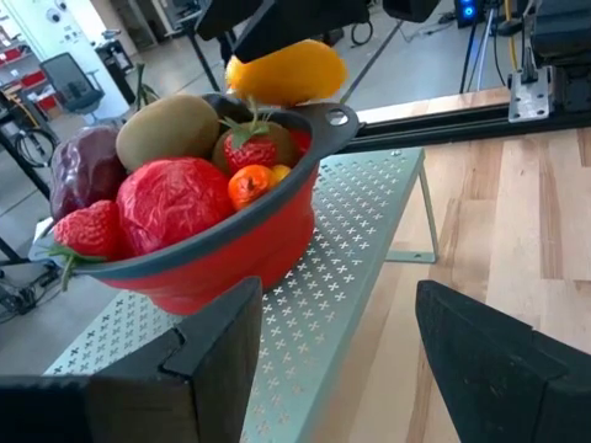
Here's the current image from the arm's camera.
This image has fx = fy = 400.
Query: the move, not forward, that aims the claw at the kiwi seen at (170, 131) in centimeters?
Result: Left 9.5 cm, up 2.6 cm
Query: How far does the hand have to reach forward to get level with the kiwi seen at (170, 131) in centimeters?
Result: 15.9 cm
Query: How far is the red bowl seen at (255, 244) from the end of the gripper fingers in centimeters?
Result: 12.7 cm
